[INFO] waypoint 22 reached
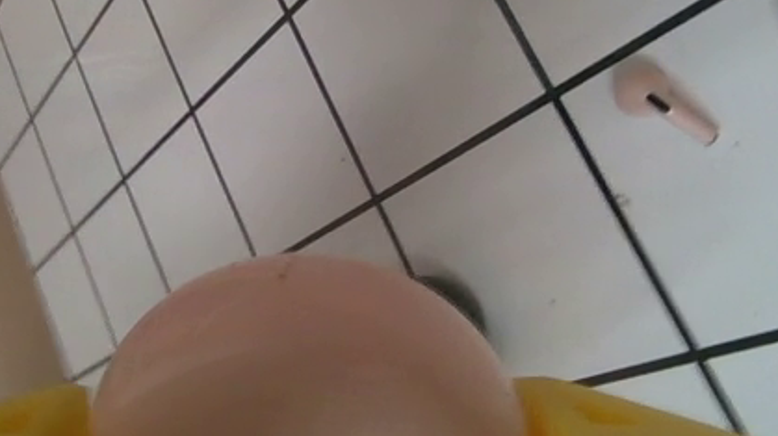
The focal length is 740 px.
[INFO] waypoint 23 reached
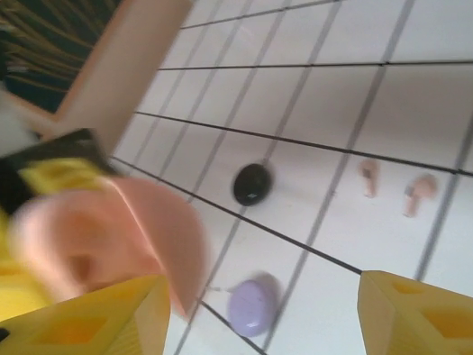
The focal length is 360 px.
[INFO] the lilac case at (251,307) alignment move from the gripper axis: Left: 0.2 in, down: 7.6 in.
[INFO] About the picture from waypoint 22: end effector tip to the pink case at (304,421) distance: 0.6 in.
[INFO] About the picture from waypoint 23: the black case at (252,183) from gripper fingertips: 11.6 in.
